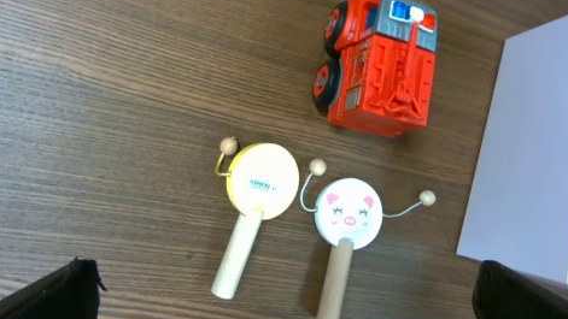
1. Give me the fingertip distance to the red toy fire truck at [373, 87]. I need it in centimetres.
15.3 centimetres
